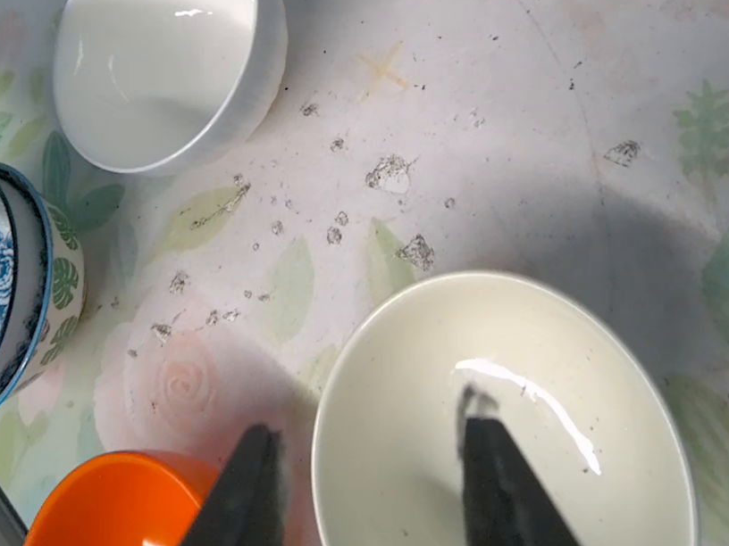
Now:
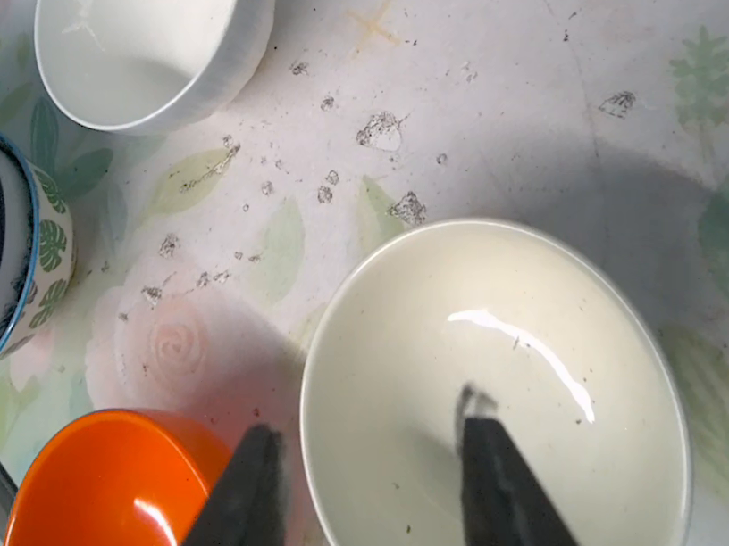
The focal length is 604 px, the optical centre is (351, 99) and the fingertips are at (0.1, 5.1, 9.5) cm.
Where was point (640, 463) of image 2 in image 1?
[646, 513]
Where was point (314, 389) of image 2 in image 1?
[325, 432]
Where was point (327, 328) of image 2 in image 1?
[339, 374]
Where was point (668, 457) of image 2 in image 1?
[674, 506]
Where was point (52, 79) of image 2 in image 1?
[68, 120]
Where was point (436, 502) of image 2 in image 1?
out of view
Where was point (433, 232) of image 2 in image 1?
[442, 283]
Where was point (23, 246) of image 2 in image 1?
[36, 285]
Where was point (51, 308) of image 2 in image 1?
[62, 344]
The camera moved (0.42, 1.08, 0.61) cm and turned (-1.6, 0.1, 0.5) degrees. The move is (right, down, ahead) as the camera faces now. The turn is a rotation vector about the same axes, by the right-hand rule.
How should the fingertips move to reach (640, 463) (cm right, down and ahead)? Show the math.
Match in image 1: (646, 513)
Lens distortion: small, but non-square pixels can throw off triangulation
Estimated depth ≈ 18.4 cm
Right of the camera ≈ 8.8 cm
Down from the camera ≈ 10.3 cm
From the fingertips = (right, down, depth) - fingertips = (8.8, 10.3, 18.4) - (0.1, 5.1, 9.5) = (8.7, 5.2, 8.9) cm
If I closed now, would that point be between the fingertips? no
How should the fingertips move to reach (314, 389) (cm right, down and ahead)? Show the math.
Match in image 1: (325, 432)
Lens distortion: small, but non-square pixels can throw off triangulation
Estimated depth ≈ 20.5 cm
Right of the camera ≈ -1.3 cm
Down from the camera ≈ 9.2 cm
From the fingertips = (right, down, depth) - fingertips = (-1.3, 9.2, 20.5) - (0.1, 5.1, 9.5) = (-1.4, 4.1, 11.0) cm
If I closed now, would that point be between the fingertips? no
